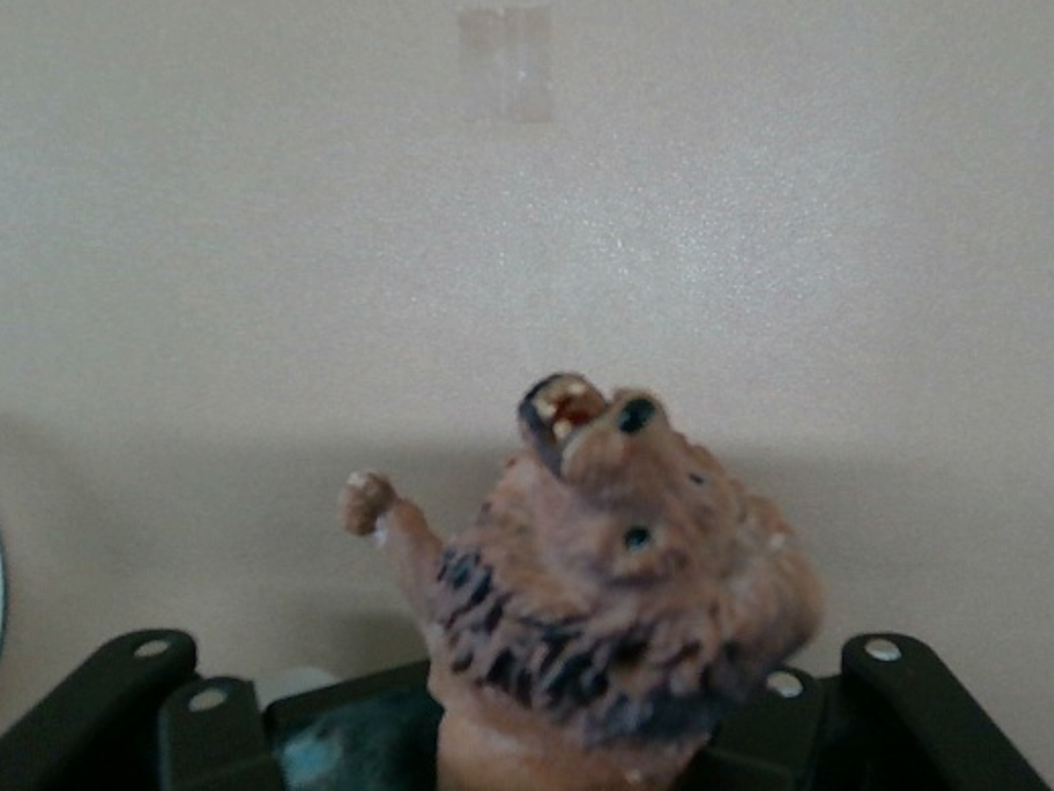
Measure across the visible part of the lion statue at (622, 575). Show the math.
Physical size ≈ 4.2 cm
Endpoints: (428, 673), (769, 502)
Apparent size = √((769 - 428)² + (673 - 502)²) = 381 px
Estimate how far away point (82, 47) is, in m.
0.194
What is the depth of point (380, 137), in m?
0.191
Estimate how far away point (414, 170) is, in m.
0.190
